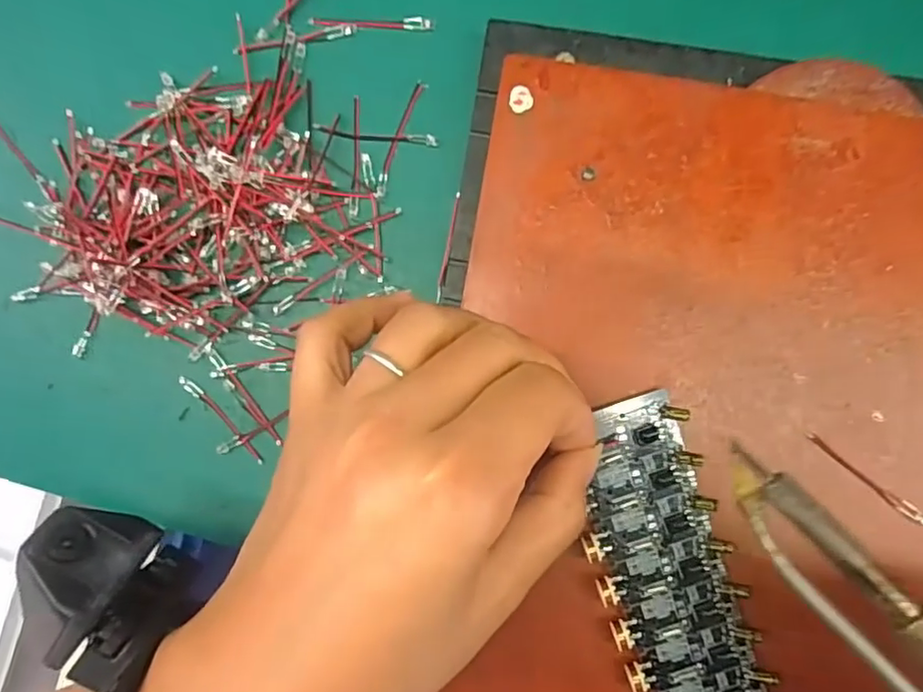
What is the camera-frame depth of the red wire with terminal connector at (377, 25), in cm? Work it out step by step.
Edge pixels: (310, 23), (432, 23)
Physical size across the view ≈ 4.8 cm
Apparent size = 432 − 310 = 122 px
Focal length ≈ 590 px
Depth = focal length × physical size ÷ apparent size = 590 × 4.8 ÷ 122 = 23.2 cm
